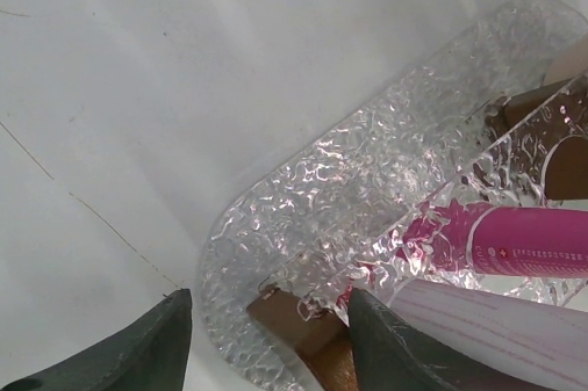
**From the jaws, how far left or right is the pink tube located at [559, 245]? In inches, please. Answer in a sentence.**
The arm's lateral step to align the jaws with the pink tube located at [559, 245] is 4 in to the right.

